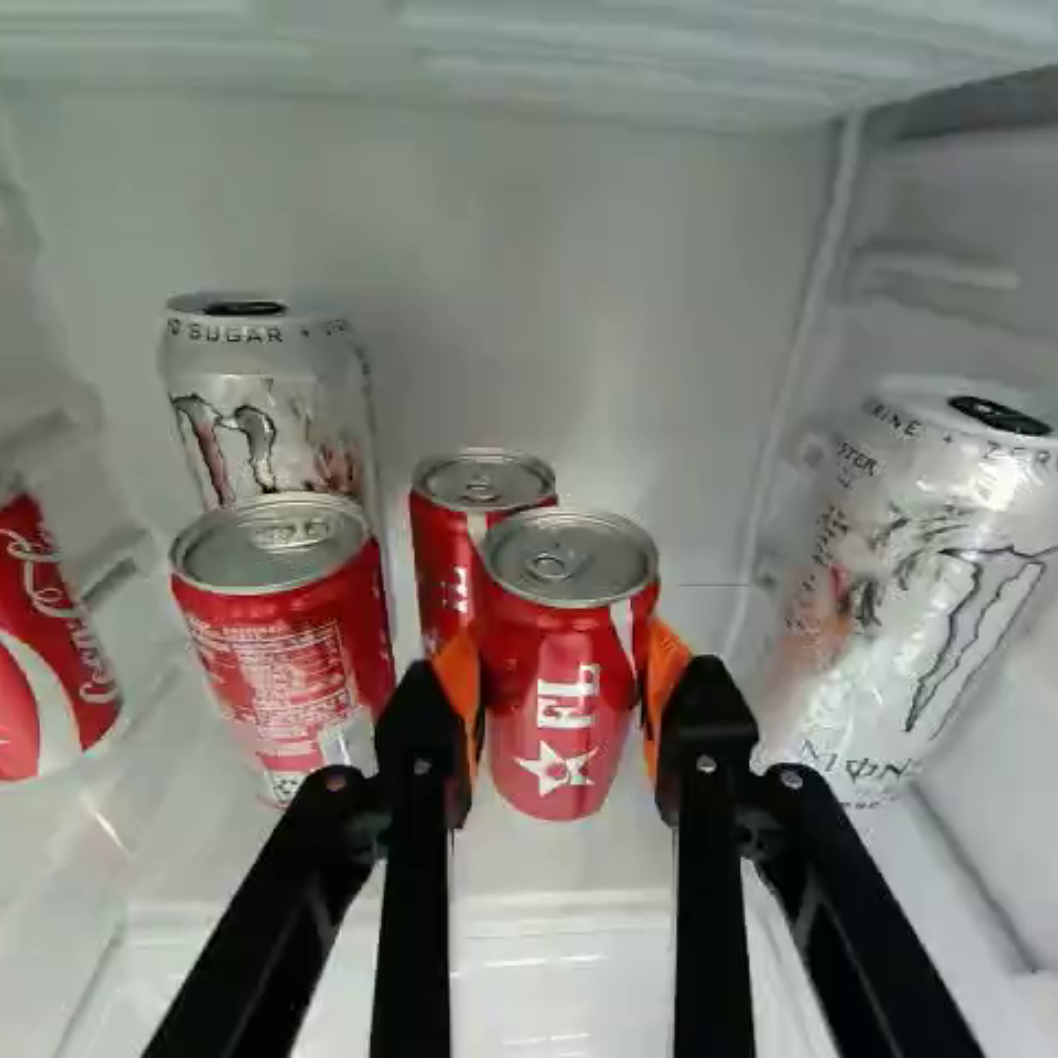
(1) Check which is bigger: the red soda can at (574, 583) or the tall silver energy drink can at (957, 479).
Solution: tall silver energy drink can
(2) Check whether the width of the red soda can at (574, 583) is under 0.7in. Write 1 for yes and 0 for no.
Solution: 0
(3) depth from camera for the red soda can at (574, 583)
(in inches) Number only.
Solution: 5.3
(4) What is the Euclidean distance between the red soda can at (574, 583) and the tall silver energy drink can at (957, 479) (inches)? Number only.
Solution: 3.7
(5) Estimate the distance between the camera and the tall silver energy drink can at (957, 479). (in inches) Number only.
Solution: 4.9
